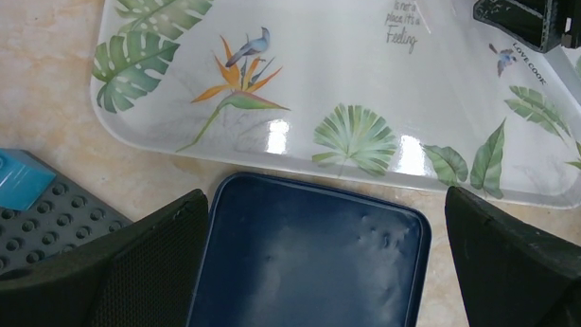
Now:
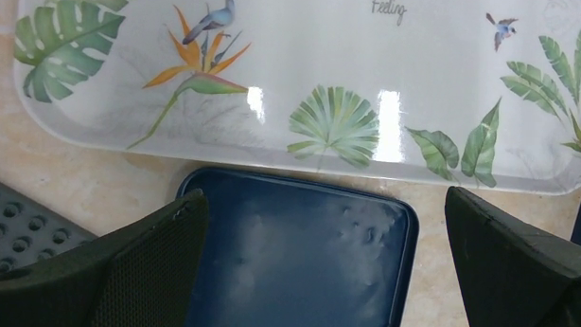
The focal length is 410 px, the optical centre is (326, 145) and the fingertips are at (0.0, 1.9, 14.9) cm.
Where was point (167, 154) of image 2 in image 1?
[208, 158]
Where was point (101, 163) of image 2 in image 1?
[152, 166]
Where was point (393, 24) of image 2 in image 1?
[405, 52]
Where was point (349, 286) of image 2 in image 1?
[366, 289]
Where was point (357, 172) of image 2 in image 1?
[374, 180]
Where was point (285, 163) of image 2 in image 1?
[310, 170]
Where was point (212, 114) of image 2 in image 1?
[247, 126]
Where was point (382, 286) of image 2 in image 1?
[398, 291]
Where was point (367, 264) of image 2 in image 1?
[384, 269]
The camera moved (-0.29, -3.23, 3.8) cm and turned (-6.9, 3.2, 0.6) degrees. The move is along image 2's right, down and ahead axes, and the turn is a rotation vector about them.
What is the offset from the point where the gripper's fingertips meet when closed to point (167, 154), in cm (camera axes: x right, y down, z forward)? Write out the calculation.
Same point in image 1: (208, 158)
Lens distortion: small
Corrected for the turn = (208, 158) rotated by (6.9, -3.2, -0.6) degrees = (182, 110)
Disparity in y = 110 − 154 = -44 px
Pixels from centre = 110 − 145 = -35 px
Depth = (focal length × move down − pixels from centre × move ahead) ÷ disparity = (410 × (-3.23) − (-35) × 3.8) ÷ (-44) = (-1324.3 − (-133)) ÷ (-44) = -1191.3 ÷ (-44) = 27.1 cm
Right of the camera = (x − centre x) × depth ÷ focal length = (167 − 326) × 27.1 ÷ 410 = -10.5 cm
Down from the camera = (y − centre y) × depth ÷ focal length = (154 − 145) × 27.1 ÷ 410 = 0.6 cm
From the fingertips = (right, down, depth) − fingertips = (-10.5, 0.6, 27.1) − (0.0, 1.9, 14.9) = (-10.5, -1.3, 12.2) cm
Between the fingers? no
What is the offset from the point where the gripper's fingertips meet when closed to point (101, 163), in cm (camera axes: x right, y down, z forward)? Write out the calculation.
Same point in image 1: (152, 166)
Lens distortion: small
Corrected for the turn = (152, 166) rotated by (6.9, -3.2, -0.6) degrees = (124, 118)
Disparity in y = 118 − 163 = -45 px
Pixels from centre = 118 − 145 = -27 px
Depth = (focal length × move down − pixels from centre × move ahead) ÷ disparity = (410 × (-3.23) − (-27) × 3.8) ÷ (-45) = (-1324.3 − (-102.6)) ÷ (-45) = -1221.7 ÷ (-45) = 27.1 cm
Right of the camera = (x − centre x) × depth ÷ focal length = (101 − 326) × 27.1 ÷ 410 = -14.9 cm
Down from the camera = (y − centre y) × depth ÷ focal length = (163 − 145) × 27.1 ÷ 410 = 1.2 cm
From the fingertips = (right, down, depth) − fingertips = (-14.9, 1.2, 27.1) − (0.0, 1.9, 14.9) = (-14.9, -0.7, 12.2) cm
Between the fingers? no
